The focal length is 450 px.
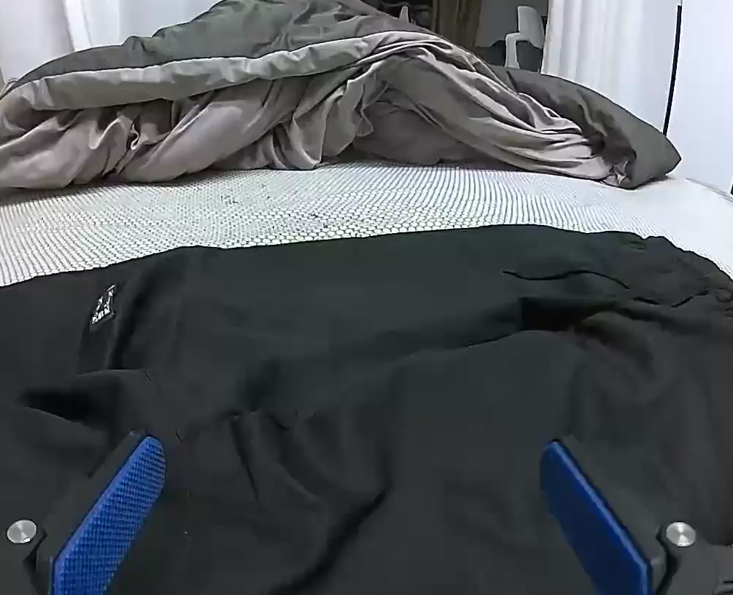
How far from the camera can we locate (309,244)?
461 mm

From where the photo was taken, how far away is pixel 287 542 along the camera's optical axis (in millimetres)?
163

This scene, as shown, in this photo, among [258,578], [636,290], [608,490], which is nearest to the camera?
[608,490]

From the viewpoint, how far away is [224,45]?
65.7cm

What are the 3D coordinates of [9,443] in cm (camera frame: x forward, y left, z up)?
(17.8, 19.3, -7.7)

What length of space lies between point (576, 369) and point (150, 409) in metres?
0.260

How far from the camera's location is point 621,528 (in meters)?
0.068

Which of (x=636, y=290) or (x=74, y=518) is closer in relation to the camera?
(x=74, y=518)

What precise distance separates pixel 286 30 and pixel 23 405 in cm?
76.1

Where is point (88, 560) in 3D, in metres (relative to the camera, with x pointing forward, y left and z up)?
(0.064, 0.054, -0.050)

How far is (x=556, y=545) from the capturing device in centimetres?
17.1

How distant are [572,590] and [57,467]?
9.84 inches

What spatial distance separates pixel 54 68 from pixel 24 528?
0.752 meters

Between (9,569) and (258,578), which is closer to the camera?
(9,569)

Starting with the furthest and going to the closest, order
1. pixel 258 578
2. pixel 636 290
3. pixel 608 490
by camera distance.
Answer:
pixel 636 290 > pixel 258 578 > pixel 608 490

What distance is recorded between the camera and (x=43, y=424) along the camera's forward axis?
0.193 metres

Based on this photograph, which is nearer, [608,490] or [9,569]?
[9,569]

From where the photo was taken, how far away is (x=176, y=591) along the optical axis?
0.446 feet

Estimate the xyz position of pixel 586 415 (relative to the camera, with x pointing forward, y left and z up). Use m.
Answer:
(0.246, -0.135, -0.071)

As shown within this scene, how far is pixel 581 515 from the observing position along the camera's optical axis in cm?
8.2

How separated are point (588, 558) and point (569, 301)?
284mm

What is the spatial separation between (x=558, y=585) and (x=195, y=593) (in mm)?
151

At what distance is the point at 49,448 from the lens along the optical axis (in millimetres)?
183
